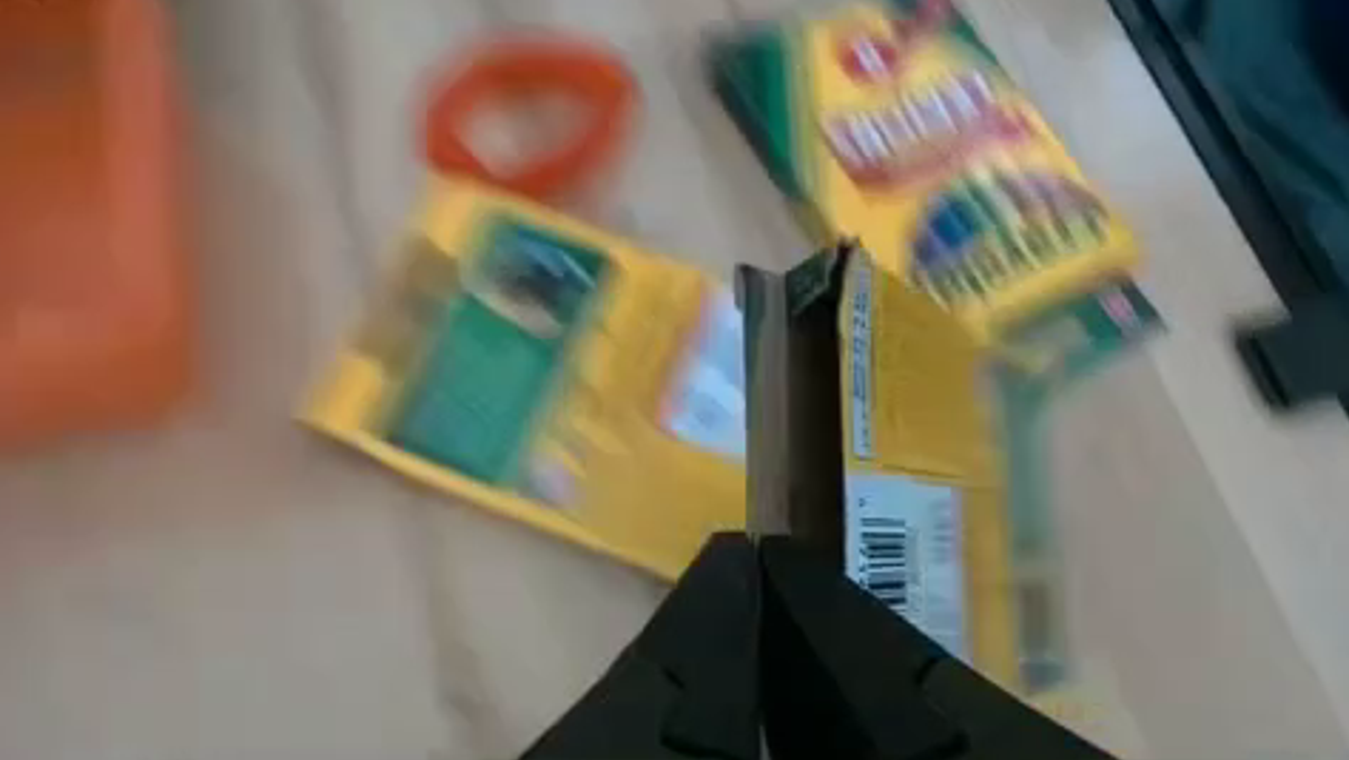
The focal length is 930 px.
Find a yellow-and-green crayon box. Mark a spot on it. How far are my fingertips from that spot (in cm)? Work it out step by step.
Where the fingertips would meet: pixel (746, 566), depth ≈ 11.0 cm
Yellow-and-green crayon box: pixel (912, 152), depth ≈ 23.1 cm
Ahead = object depth - fingertip depth = 23.1 - 11.0 = 12.1 cm
Right of the fingertips ≈ 5.3 cm
Down from the fingertips ≈ -8.3 cm
Straight-line distance = √(ahead² + right² + down²) = √(12.1² + 5.3² + (-8.3)²) = 15.6 cm
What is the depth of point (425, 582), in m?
0.198
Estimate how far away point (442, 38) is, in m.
0.249
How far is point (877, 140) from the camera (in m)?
0.231
